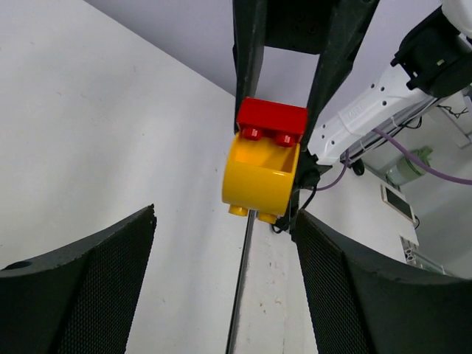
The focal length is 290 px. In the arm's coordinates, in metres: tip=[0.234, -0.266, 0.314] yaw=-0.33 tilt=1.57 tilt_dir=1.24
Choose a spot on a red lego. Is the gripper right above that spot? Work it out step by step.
Red lego: pixel (261, 118)
Spot straight below the gripper: (223, 213)
Offset right in the picture ≈ -0.005 m, ignoring height (the point only appears right of the landing spot because of the viewpoint)
Offset up in the picture ≈ 0.027 m
Picture right, in the arm's axes = (cos(yaw), sin(yaw)) = (cos(-0.33), sin(-0.33)) = (0.946, -0.324)
Picture up, in the arm's axes = (-sin(yaw), cos(yaw)) = (0.324, 0.946)
Move = offset right * picture right + offset up * picture up = -0.005 * (0.946, -0.324) + 0.027 * (0.324, 0.946) = (0.004, 0.027) m
Target = tip + move = (0.234, -0.266) + (0.004, 0.027) = (0.238, -0.239) m
Distance to move = sqrt(0.004^2 + 0.027^2) = 0.027 m
Lined up (within 0.02 m)? 0.027 >= 0.02, so no
